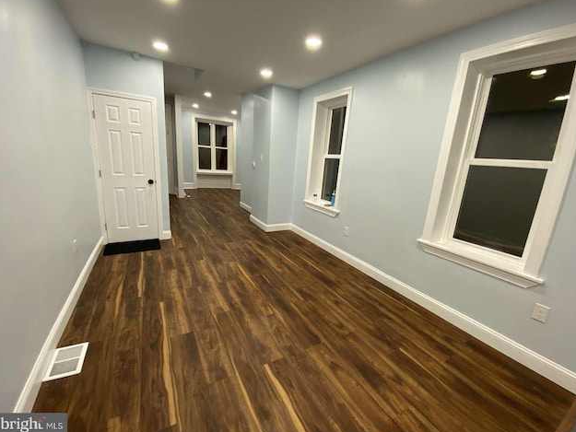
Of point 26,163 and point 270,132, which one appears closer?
point 26,163

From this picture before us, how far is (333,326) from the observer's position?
2.05 metres

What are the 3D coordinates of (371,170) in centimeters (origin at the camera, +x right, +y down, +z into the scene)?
(102, -54, 290)

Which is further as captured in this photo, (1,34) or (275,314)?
(275,314)

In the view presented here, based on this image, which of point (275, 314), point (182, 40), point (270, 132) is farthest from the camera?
point (270, 132)

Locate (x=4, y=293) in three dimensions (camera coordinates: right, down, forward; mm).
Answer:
(-1308, 357, 1128)

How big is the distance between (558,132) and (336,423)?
7.97ft

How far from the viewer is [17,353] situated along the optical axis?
3.98ft

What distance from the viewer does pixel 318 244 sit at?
3.89 m

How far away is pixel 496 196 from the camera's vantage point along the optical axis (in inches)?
80.5

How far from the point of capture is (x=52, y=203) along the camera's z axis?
1739 mm

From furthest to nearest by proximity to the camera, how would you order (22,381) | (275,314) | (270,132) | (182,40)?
(270,132) > (182,40) > (275,314) > (22,381)

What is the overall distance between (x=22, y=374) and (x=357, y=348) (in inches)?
77.9

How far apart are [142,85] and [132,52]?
0.37 meters

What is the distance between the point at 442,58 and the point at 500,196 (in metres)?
1.32

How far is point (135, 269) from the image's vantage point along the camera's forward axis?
2819 mm

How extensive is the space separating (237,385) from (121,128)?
134 inches

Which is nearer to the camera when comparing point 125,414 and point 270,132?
point 125,414

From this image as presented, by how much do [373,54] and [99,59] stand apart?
3.28 m

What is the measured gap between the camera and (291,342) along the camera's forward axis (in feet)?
6.08

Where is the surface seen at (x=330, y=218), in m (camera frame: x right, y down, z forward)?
(0.64, 0.04, 3.64)

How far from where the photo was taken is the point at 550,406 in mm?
1463

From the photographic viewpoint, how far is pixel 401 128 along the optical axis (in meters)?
2.54
